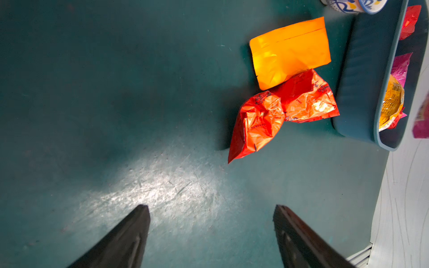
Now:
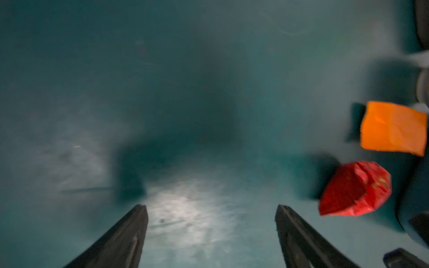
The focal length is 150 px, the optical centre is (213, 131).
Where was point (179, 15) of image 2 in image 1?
out of view
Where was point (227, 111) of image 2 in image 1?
[43, 104]
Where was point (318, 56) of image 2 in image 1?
out of view
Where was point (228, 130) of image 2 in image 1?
[60, 124]
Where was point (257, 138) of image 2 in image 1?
[111, 118]
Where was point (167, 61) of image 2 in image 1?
out of view
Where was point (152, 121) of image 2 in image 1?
out of view
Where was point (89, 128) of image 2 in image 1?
out of view
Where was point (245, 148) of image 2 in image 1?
[100, 134]
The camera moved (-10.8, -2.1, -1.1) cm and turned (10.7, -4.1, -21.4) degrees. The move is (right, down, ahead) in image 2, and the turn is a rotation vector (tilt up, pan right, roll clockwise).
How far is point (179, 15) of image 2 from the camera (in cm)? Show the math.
Match in image 1: out of view, so can't triangulate
Depth by eye ≈ 10.2 cm
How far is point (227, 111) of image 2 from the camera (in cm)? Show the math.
Match in image 1: (43, 104)
Lens distortion: small
With the camera's turn undone = (43, 104) rotated by (-10.7, 4.1, 21.4) degrees = (87, 81)
Disparity in x = 87 − 227 = -140 px
Pixels from centre = 87 − 213 = -126 px
Depth = (focal length × move right − pixels from centre × move ahead) / disparity = (150 × (-10.8) − (-126) × (-1.1)) / (-140) = (-1620 − 138.6) / (-140) = -1758.6 / (-140) = 12.6 cm
